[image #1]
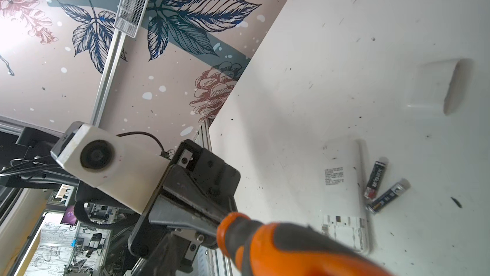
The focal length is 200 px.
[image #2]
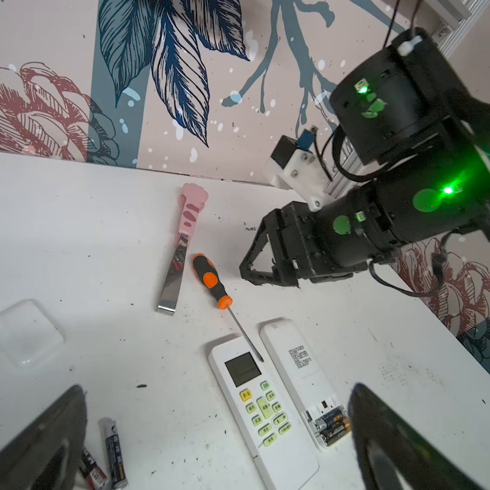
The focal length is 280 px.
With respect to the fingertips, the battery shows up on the left side of the frame.
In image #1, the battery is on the right.
